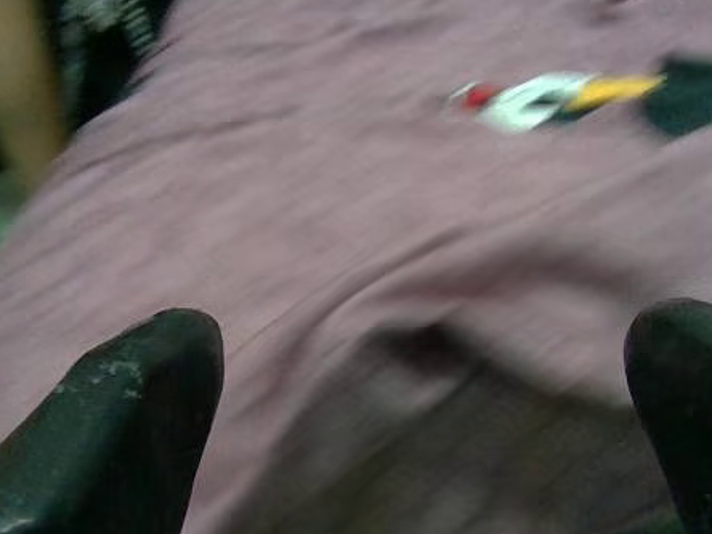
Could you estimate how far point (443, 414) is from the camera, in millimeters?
Its depth is about 175 mm.
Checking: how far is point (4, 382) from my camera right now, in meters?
I'd say 0.211 m.
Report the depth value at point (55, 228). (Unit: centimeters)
I'd estimate 27.5 cm.
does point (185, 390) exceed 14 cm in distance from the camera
No
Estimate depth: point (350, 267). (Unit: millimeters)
I'd estimate 204 mm.
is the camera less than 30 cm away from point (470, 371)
Yes
